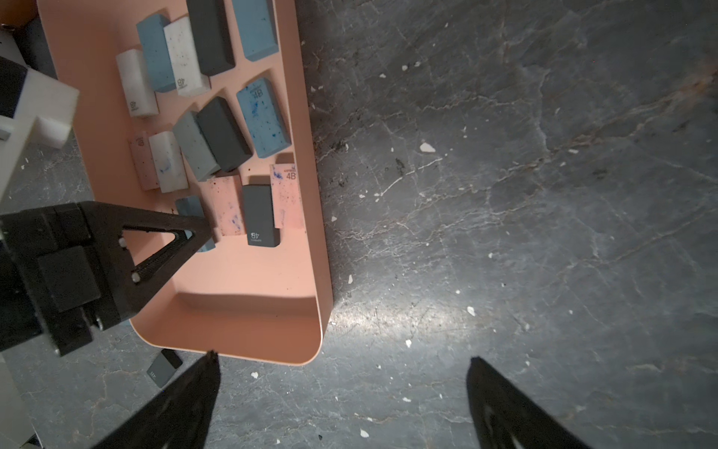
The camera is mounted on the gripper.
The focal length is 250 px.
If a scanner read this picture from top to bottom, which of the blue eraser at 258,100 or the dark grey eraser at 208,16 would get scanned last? The blue eraser.
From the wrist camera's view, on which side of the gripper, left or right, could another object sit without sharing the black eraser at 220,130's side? Right.
